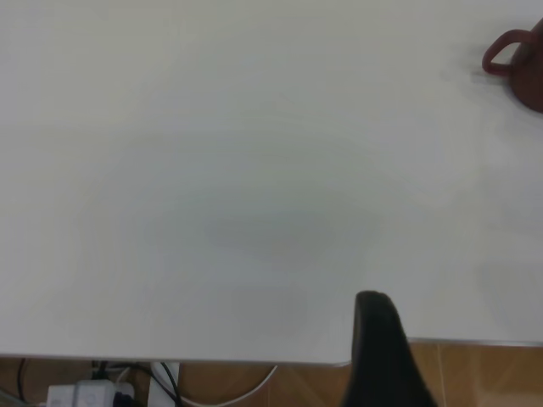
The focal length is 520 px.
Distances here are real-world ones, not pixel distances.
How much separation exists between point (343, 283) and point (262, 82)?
0.804 feet

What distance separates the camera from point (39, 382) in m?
1.661

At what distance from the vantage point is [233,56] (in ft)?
1.955

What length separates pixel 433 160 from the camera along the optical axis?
0.552m

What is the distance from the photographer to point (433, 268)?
50.1 cm

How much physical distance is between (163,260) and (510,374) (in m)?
1.416

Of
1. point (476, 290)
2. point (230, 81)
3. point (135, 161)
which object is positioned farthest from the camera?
point (230, 81)

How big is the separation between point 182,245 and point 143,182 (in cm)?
8.0

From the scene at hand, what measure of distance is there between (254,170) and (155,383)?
4.097 feet

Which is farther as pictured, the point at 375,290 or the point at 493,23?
the point at 493,23

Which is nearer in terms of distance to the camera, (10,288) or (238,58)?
(10,288)

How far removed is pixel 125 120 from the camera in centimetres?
55.3

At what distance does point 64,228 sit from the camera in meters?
0.499

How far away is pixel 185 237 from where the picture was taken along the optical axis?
502mm

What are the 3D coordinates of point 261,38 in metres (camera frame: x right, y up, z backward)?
(-0.018, 0.200, -0.609)

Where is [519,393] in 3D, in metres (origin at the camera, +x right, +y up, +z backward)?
(0.714, -0.542, -1.548)

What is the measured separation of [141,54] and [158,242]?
229 mm

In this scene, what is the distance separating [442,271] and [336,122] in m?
0.192

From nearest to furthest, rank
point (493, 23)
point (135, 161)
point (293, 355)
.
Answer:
point (293, 355) → point (135, 161) → point (493, 23)

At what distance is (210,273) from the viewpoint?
1.601ft

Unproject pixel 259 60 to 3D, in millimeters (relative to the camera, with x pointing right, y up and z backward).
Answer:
(-21, 171, -595)

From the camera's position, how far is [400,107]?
0.578 metres

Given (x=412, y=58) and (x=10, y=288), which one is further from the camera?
(x=412, y=58)
